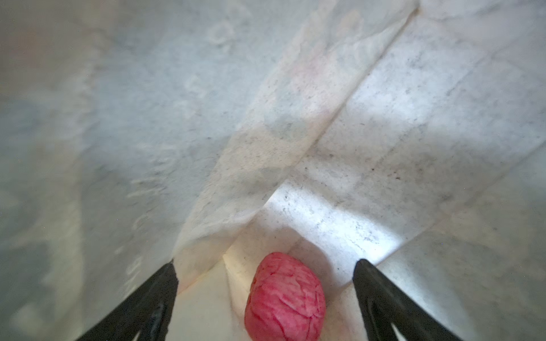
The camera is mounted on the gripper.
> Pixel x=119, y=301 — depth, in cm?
10.4 centimetres
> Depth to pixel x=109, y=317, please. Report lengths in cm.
6.3 centimetres
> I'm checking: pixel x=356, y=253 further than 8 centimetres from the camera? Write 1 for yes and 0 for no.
1
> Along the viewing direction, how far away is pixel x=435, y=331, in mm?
56 millimetres
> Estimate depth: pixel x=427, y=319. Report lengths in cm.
5.9 centimetres
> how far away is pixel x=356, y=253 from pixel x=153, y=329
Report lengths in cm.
12.6 centimetres
